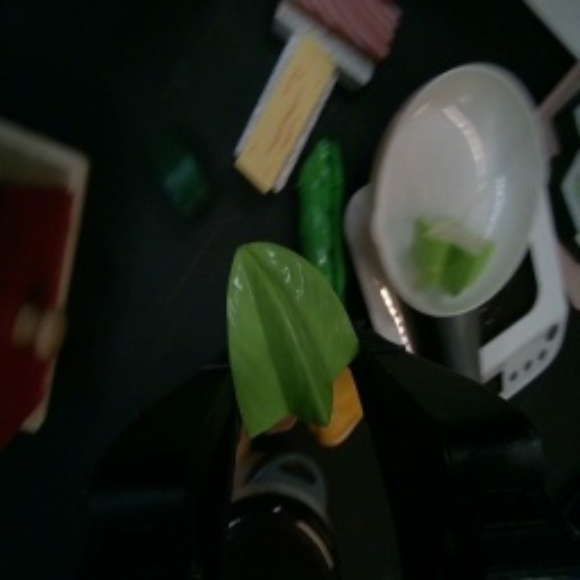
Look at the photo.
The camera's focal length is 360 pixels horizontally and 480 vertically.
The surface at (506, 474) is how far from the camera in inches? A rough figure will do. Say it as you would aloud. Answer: three inches
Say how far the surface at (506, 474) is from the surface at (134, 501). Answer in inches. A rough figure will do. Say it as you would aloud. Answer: three inches
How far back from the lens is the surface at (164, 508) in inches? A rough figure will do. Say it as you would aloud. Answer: three inches
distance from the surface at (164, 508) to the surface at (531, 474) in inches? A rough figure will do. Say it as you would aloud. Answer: three inches
